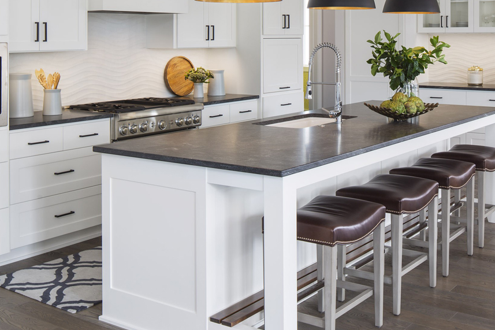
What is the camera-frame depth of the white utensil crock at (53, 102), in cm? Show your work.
Edge pixels: (52, 89), (52, 115)
Physical size across the line of sight ≈ 18.5 cm
Size in the image = 115 - 89 = 26 px
Focal length ≈ 630 px
Distance from the camera = focal length × physical size / size in the image = 630 × 18.5 / 26 = 448.3 cm
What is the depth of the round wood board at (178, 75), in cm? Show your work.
Edge pixels: (178, 55), (178, 95)
Physical size across the line of sight ≈ 37.5 cm
Size in the image = 95 - 55 = 40 px
Distance from the camera = focal length × physical size / size in the image = 630 × 37.5 / 40 = 590.6 cm
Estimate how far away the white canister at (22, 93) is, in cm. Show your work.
Edge pixels: (20, 73), (21, 118)
Physical size across the line of sight ≈ 30.7 cm
Size in the image = √((21 - 20)² + (118 - 73)²) = 45 px
Distance from the camera = focal length × physical size / size in the image = 630 × 30.7 / 45 = 429.8 cm
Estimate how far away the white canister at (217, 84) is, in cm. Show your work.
Edge pixels: (216, 69), (216, 96)
Physical size across the line of sight ≈ 25.0 cm
Size in the image = 96 - 69 = 27 px
Distance from the camera = focal length × physical size / size in the image = 630 × 25.0 / 27 = 583.3 cm
